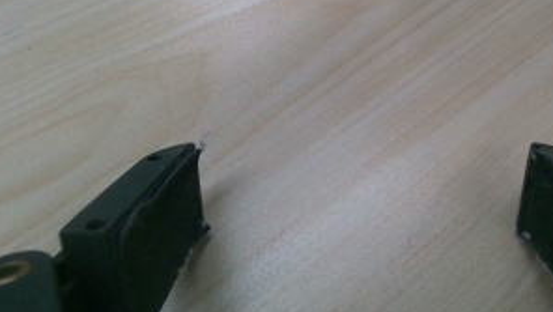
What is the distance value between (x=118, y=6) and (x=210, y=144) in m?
0.07

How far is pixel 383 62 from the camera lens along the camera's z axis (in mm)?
129

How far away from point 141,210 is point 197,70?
7.4cm

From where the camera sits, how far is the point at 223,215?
11.2 centimetres

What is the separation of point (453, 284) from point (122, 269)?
0.251 ft

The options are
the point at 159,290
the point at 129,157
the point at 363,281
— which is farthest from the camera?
the point at 129,157

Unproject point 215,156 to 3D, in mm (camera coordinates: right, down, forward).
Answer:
(-17, 0, 120)

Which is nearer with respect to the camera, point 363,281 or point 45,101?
point 363,281

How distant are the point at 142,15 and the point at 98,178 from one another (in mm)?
62

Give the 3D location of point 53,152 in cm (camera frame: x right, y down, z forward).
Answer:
(-6.5, -0.1, 12.6)

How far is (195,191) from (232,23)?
7.4 cm

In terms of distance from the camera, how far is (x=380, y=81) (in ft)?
0.41

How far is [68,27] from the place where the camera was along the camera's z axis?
0.483 feet

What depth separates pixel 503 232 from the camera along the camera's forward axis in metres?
0.10

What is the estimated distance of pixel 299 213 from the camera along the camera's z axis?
110mm

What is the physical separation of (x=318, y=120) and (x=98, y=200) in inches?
2.68

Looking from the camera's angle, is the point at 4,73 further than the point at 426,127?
Yes

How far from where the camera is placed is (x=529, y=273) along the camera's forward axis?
97mm

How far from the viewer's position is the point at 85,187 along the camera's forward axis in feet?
0.39

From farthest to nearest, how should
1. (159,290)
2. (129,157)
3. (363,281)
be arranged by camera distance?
(129,157)
(363,281)
(159,290)

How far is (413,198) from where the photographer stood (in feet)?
0.36

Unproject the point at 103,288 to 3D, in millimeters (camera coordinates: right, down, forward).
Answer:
(-26, 20, 65)

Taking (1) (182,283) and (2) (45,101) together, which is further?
(2) (45,101)
